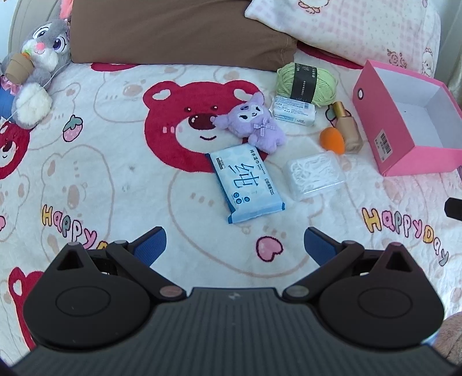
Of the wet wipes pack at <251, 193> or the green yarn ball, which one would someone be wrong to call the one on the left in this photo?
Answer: The green yarn ball.
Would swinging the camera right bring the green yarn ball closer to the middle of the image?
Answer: Yes.
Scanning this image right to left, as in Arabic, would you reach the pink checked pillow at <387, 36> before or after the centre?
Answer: Before.
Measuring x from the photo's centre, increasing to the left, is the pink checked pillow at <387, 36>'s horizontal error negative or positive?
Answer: Negative.
